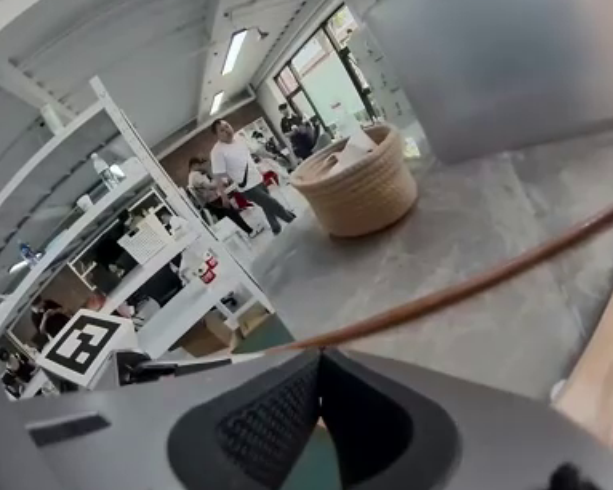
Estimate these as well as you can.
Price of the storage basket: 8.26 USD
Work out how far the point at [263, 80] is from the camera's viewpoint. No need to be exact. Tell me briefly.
Somewhere near 4.36 meters.

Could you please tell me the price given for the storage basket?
8.26 USD

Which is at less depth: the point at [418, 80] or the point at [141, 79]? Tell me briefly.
That's the point at [418, 80].

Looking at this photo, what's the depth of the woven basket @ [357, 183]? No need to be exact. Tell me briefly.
The camera is 0.24 meters from the woven basket @ [357, 183].

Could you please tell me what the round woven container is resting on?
A grey surface

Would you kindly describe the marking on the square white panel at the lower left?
A black-and-white square code pattern

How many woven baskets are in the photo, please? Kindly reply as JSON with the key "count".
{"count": 1}

